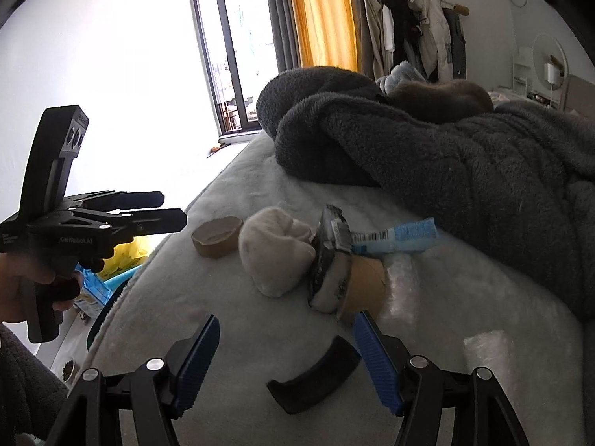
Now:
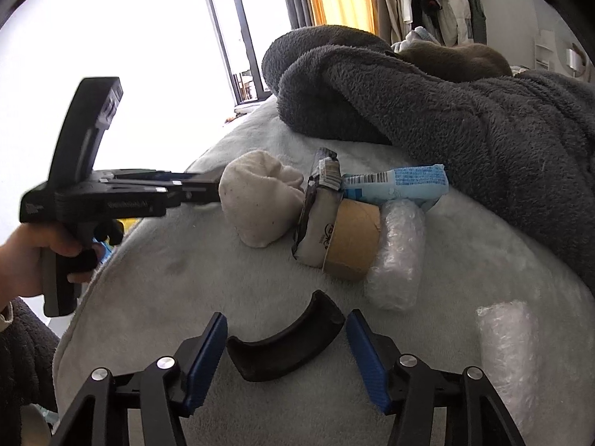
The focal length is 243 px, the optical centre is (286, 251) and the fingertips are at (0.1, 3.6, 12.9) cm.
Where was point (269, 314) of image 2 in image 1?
[295, 356]
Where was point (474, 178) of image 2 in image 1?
[458, 220]
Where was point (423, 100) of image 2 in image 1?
[414, 150]
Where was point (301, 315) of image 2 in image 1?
[323, 356]
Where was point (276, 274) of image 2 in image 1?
[295, 320]
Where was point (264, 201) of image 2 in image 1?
[284, 258]
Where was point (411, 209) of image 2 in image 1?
[408, 262]
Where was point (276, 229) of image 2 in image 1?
[292, 282]
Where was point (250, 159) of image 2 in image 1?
[268, 219]
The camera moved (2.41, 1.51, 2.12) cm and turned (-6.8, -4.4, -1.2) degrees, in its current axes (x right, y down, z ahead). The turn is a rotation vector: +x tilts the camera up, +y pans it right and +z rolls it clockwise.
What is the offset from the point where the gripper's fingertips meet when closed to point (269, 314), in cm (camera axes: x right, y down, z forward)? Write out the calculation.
Same point in image 1: (295, 356)
Lens distortion: small
Without the rotation = (295, 356) rotated by (6.8, 4.4, 1.2) degrees = (311, 324)
Shift in x = 311 - 269 = 42 px
Pixels from centre = 311 - 286 = 25 px
Depth = (focal length * move right - pixels from centre * move ahead) / shift = (243 * 2.41 - 25 * 2.12) / 42 = (585.63 - 53) / 42 = 532.63 / 42 = 12.7 cm
Right of the camera = (x - centre x) * depth / focal length = (269 - 286) * 12.7 / 243 = -0.9 cm
Down from the camera = (y - centre y) * depth / focal length = (314 - 251) * 12.7 / 243 = 3.3 cm
From the fingertips = (right, down, depth) - fingertips = (-0.9, 3.3, 12.7) - (0.1, 3.6, 12.9) = (-1.0, -0.3, -0.2) cm
Between the fingers? yes
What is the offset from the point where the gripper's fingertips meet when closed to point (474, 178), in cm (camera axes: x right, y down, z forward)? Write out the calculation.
Same point in image 1: (458, 220)
Lens distortion: too large to triangulate
Depth by eye: about 16.6 cm
Right of the camera: about 17.3 cm
Down from the camera: about -6.8 cm
From the fingertips = (right, down, depth) - fingertips = (17.3, -6.8, 16.6) - (0.1, 3.6, 12.9) = (17.2, -10.4, 3.7) cm
Between the fingers? no
